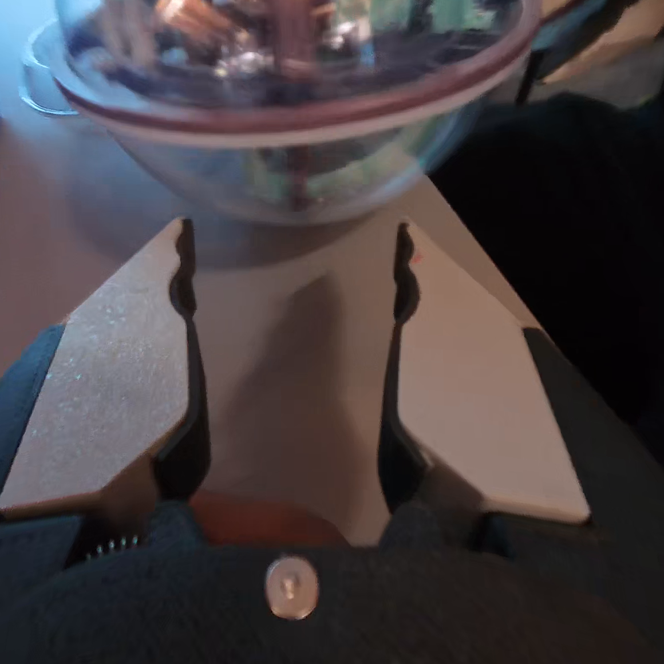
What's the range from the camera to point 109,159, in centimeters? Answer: 24.2 centimeters
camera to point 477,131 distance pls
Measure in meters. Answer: 0.423 meters
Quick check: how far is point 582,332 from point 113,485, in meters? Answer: 0.387 meters
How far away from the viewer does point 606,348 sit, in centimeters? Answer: 37.0 centimeters
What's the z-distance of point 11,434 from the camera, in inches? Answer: 2.7 inches
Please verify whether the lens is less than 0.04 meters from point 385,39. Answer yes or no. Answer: no
